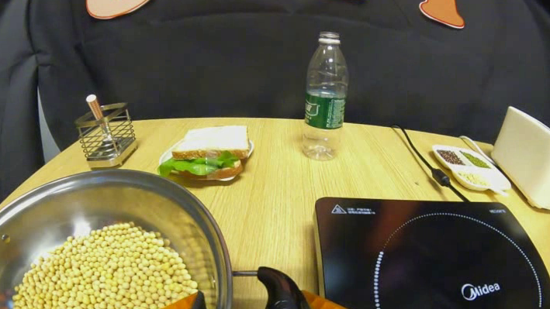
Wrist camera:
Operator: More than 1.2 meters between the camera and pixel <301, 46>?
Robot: No
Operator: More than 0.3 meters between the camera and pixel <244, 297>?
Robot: No
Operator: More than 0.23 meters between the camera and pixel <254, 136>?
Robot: Yes
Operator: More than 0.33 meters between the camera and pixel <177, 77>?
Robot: Yes
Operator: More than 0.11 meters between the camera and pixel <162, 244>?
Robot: Yes
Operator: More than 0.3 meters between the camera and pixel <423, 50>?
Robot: Yes
